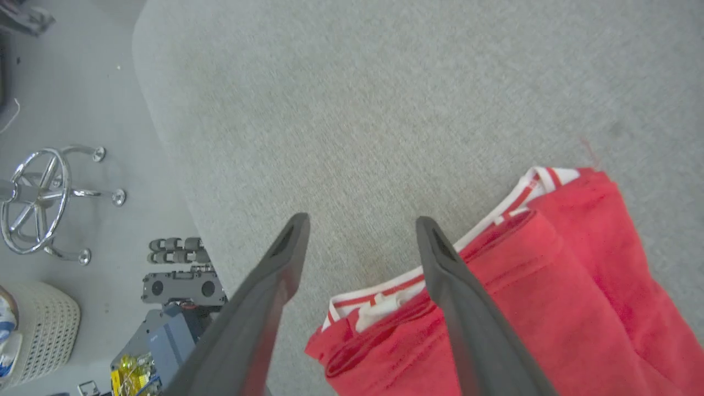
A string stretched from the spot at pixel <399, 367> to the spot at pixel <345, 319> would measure 38 mm.
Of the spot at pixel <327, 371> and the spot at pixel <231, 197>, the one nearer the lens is the spot at pixel <327, 371>.
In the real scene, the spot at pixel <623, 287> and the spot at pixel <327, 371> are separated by 156 mm, point to point.
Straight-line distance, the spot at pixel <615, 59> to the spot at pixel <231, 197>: 276 mm.
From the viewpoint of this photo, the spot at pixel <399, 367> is 141 mm away.
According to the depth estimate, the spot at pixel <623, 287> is 126 mm from the camera.
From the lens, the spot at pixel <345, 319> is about 159 mm away.
